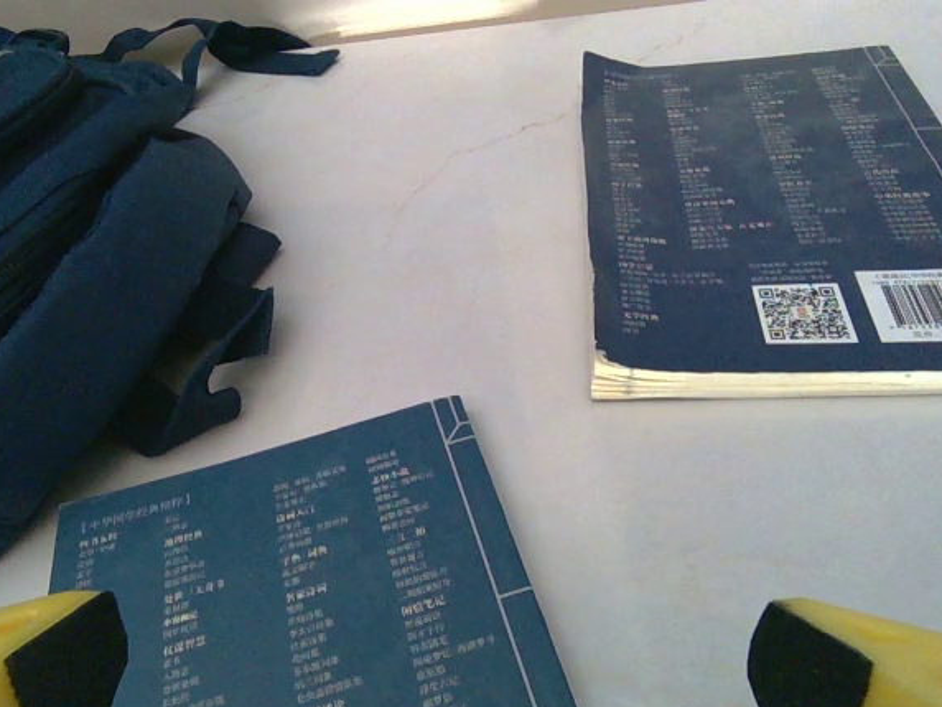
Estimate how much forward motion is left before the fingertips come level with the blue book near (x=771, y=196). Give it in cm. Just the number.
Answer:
16.6
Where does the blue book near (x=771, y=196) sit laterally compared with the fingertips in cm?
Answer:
11.9 to the right
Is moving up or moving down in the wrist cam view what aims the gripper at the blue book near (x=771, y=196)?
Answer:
up
